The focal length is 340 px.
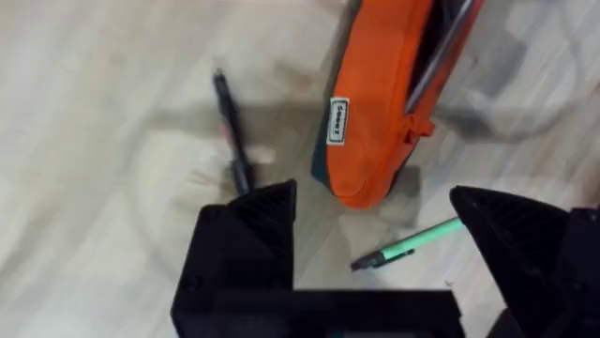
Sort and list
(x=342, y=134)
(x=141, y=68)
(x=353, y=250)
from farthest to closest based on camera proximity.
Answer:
1. (x=353, y=250)
2. (x=141, y=68)
3. (x=342, y=134)

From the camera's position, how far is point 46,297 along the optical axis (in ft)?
0.986

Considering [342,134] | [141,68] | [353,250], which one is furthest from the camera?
[353,250]

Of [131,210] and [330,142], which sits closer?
[330,142]

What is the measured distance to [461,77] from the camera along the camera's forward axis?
333 millimetres

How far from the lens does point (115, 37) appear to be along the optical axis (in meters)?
0.291

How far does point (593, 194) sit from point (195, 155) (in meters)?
0.407

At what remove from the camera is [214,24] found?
0.301 metres

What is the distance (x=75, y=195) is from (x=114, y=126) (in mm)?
70

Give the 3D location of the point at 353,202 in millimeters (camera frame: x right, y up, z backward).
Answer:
(44, -23, -268)

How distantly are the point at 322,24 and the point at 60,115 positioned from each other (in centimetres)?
24.2

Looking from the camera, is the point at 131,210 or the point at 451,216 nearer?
the point at 131,210

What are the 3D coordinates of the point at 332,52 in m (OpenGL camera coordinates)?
(0.032, 0.111, -0.316)

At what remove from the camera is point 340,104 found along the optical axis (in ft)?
0.884

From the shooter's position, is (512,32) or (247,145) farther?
(512,32)

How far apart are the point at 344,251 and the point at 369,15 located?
0.206m

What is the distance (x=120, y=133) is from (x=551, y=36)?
42.5cm

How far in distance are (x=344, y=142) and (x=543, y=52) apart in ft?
0.801

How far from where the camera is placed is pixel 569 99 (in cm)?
35.0

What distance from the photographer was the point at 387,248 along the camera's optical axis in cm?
33.0

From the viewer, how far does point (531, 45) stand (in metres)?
0.341

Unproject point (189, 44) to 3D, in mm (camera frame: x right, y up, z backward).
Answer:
(-94, 112, -299)

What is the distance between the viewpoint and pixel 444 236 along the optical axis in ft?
1.110
